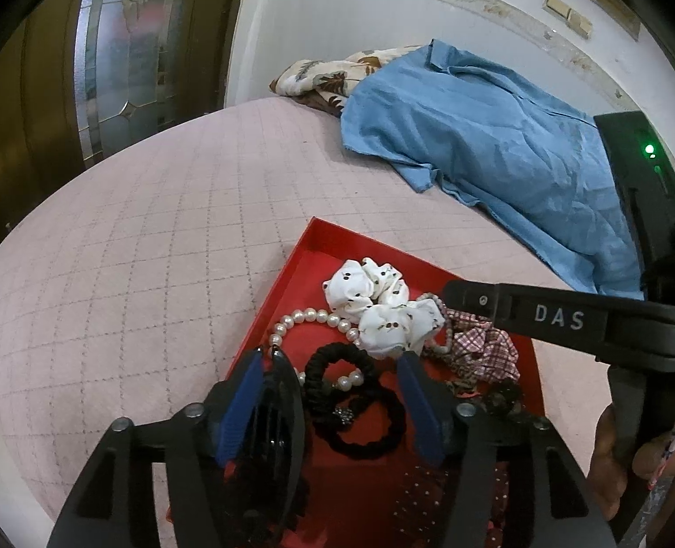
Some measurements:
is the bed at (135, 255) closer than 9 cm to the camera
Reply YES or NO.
NO.
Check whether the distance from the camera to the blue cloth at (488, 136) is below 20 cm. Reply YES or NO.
NO.
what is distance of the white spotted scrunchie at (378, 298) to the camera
~19.9 cm.
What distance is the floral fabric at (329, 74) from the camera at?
~50.6 cm.
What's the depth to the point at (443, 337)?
~21.5 cm.
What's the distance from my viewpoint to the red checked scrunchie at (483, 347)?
~18.9 cm.
